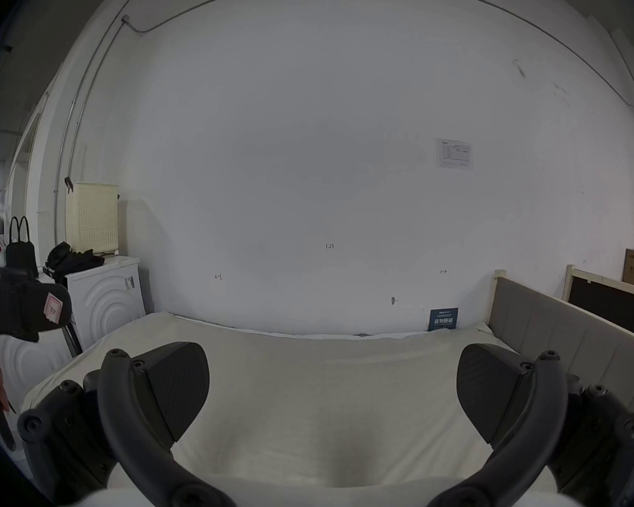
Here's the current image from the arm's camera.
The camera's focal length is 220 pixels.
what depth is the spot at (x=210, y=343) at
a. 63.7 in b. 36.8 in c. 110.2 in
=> b. 36.8 in
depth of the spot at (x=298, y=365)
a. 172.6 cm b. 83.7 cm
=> b. 83.7 cm
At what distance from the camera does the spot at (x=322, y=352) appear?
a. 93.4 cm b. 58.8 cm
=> a. 93.4 cm
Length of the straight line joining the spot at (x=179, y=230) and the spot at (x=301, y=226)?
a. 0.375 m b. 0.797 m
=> b. 0.797 m
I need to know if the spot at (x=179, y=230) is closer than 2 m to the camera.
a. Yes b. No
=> a. Yes
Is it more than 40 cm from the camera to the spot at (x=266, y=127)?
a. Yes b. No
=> a. Yes
